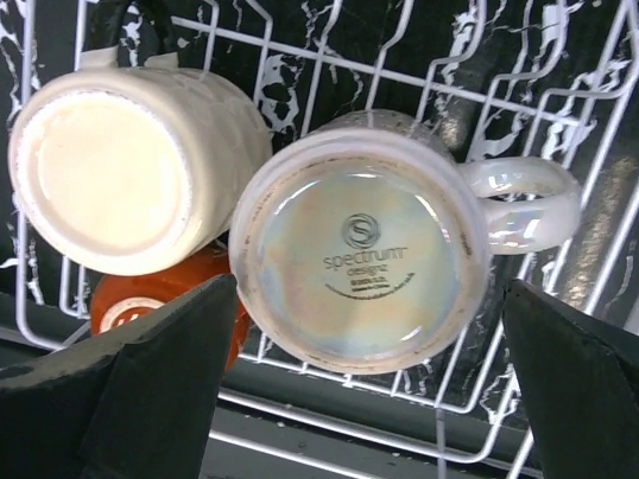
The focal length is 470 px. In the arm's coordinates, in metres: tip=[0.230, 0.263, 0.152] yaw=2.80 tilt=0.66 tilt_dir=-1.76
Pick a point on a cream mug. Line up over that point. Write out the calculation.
Cream mug: at (365, 237)
Spot straight below the gripper: (367, 286)
Offset right in the image ≈ -0.001 m
Offset up in the image ≈ 0.017 m
Image right, in the arm's axes = (cos(yaw), sin(yaw)) = (cos(2.80), sin(2.80)) = (-0.942, 0.335)
Image up, in the arm's axes = (-sin(yaw), cos(yaw)) = (-0.335, -0.942)
Move = offset right × image right + offset up × image up = -0.001 × (-0.942, 0.335) + 0.017 × (-0.335, -0.942) = (-0.005, -0.016) m
Target = tip + move = (0.230, 0.263) + (-0.005, -0.016) = (0.225, 0.247) m
Length of the move = √((-0.005)² + (-0.016)²) = 0.017 m
Lined up to begin with (within 0.02 m)? 0.017 < 0.02, so yes
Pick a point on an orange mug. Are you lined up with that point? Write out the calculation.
Orange mug: at (122, 299)
Spot straight below the gripper: (367, 286)
Offset right in the image ≈ -0.127 m
Offset up in the image ≈ -0.030 m
Image right, in the arm's axes = (cos(yaw), sin(yaw)) = (cos(2.80), sin(2.80)) = (-0.942, 0.335)
Image up, in the arm's axes = (-sin(yaw), cos(yaw)) = (-0.335, -0.942)
Move = offset right × image right + offset up × image up = -0.127 × (-0.942, 0.335) + (-0.030) × (-0.335, -0.942) = (0.130, -0.014) m
Target = tip + move = (0.230, 0.263) + (0.130, -0.014) = (0.360, 0.249) m
Length of the move = √(0.130² + (-0.014)²) = 0.131 m
Lined up (within 0.02 m)? 0.131 ≥ 0.02, so no
